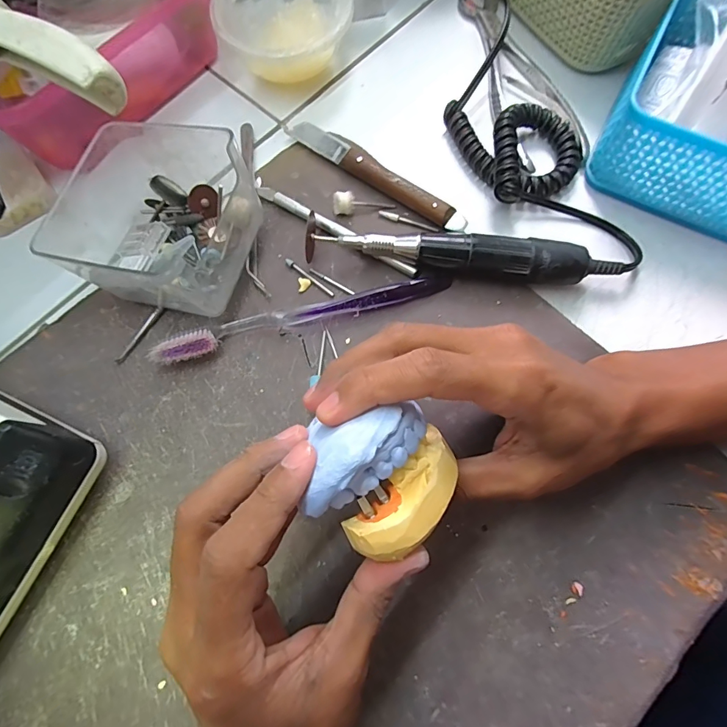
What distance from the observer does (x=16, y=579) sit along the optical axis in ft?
0.678

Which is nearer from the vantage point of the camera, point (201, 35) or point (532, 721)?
point (532, 721)

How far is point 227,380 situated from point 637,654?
0.890 ft

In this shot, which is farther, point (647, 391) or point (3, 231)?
point (3, 231)

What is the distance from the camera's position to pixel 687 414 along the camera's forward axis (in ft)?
0.667

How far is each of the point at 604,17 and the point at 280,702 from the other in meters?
0.429

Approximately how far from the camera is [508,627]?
224 millimetres

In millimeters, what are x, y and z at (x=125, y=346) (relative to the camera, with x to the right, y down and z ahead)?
(-155, -11, 274)

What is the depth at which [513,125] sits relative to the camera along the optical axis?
0.289m

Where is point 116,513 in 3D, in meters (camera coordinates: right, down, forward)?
(-0.143, 0.087, 0.245)

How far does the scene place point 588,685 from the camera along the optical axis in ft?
0.708

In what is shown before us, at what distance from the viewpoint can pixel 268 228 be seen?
298 mm

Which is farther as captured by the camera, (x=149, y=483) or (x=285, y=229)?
(x=285, y=229)

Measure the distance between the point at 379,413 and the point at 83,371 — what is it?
219 mm

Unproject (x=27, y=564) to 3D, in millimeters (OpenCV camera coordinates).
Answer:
(-167, 100, 210)

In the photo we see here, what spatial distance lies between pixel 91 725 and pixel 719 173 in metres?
0.461

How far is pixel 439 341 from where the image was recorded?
182 mm

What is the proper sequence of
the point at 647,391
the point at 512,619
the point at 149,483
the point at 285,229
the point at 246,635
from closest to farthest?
the point at 246,635, the point at 647,391, the point at 512,619, the point at 149,483, the point at 285,229

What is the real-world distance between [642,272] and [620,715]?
0.254m

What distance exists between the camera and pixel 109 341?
27.6 centimetres

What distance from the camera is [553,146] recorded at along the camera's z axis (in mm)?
310

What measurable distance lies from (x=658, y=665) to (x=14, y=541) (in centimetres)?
32.4

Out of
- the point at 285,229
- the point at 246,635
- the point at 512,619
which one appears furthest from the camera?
the point at 285,229
